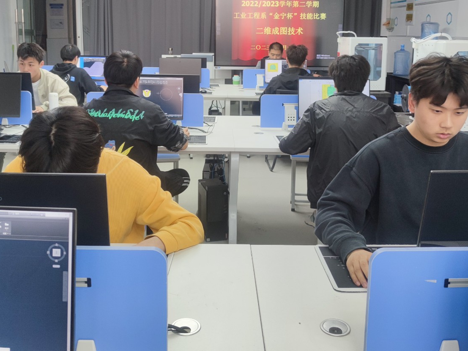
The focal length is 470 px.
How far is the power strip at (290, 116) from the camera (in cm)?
327.9
